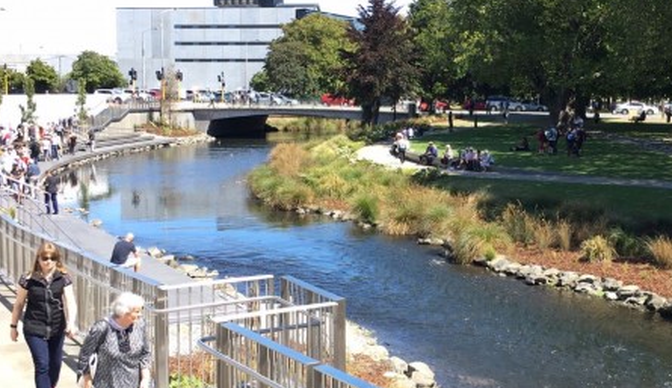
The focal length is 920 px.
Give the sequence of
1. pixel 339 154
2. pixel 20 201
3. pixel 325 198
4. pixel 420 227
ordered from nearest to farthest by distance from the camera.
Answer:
pixel 20 201 → pixel 420 227 → pixel 325 198 → pixel 339 154

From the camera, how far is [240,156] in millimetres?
67670

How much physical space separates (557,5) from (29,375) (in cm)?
4527

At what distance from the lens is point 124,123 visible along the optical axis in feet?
265

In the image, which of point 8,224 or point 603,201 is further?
point 603,201

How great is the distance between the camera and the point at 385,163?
43.9 meters

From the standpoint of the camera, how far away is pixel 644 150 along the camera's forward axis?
43907 millimetres

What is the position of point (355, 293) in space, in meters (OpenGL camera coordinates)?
(0.49, -2.49, -23.00)

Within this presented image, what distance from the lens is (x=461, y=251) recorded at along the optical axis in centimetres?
2669

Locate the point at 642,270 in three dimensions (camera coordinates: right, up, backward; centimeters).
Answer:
(795, -200, -2359)

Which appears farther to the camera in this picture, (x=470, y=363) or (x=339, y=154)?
(x=339, y=154)

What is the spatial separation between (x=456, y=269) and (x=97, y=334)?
62.8ft

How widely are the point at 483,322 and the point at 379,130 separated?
4330 cm

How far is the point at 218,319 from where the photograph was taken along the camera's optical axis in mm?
8507

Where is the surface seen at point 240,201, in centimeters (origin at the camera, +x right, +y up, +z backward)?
(-420, -34, -4099)

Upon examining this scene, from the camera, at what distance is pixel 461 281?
24.4 meters

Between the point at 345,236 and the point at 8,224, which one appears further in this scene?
the point at 345,236

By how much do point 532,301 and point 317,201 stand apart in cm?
1691

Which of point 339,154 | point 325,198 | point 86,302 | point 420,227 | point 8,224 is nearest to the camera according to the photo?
point 86,302

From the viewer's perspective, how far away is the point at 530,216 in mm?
28512

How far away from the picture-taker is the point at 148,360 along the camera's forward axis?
7.82 m

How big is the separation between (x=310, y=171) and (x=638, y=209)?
18.7 m

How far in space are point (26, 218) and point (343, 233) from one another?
11519 millimetres
